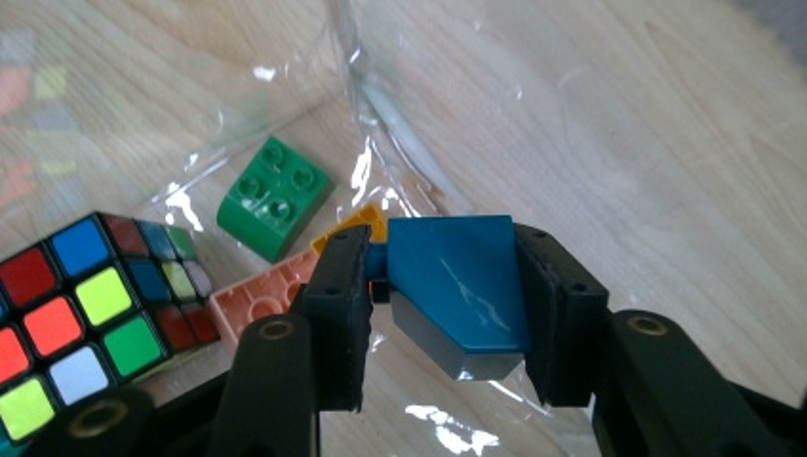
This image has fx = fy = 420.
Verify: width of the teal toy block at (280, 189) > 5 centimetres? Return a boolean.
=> False
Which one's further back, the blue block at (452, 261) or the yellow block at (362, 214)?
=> The yellow block, it's more distant.
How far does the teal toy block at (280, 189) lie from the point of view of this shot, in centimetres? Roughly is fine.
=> That's 17 centimetres.
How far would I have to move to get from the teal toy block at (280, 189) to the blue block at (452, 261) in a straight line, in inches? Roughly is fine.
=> Estimated: 4 inches.
